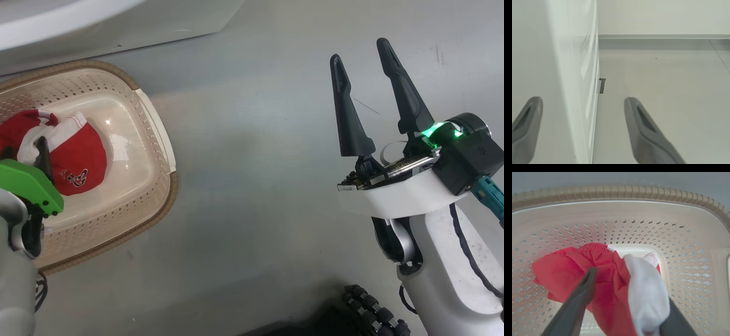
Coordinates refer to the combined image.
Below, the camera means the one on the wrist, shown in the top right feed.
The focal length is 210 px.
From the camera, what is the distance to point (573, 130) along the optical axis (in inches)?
10.04

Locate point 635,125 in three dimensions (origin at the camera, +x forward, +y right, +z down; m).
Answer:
(0.101, 0.006, 0.020)

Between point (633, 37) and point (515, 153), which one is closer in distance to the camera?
point (515, 153)

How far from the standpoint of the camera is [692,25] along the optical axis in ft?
2.724

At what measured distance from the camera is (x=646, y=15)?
795 millimetres

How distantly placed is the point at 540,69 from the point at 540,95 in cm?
3.4

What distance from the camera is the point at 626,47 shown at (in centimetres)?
92.7

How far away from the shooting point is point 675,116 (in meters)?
0.631

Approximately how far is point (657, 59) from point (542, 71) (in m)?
0.707

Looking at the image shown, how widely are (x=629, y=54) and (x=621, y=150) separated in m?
0.456

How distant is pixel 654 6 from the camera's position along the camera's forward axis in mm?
775

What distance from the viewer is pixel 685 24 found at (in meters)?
0.827

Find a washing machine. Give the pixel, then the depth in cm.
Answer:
[523, 37], 17.2 cm

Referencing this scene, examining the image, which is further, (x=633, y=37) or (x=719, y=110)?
(x=633, y=37)

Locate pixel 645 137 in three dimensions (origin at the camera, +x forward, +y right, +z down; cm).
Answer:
(9.2, 1.0, 2.3)

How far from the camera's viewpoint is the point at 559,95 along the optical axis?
8.41 inches

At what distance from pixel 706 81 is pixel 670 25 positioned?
9.08 inches

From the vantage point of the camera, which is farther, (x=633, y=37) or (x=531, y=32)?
(x=633, y=37)
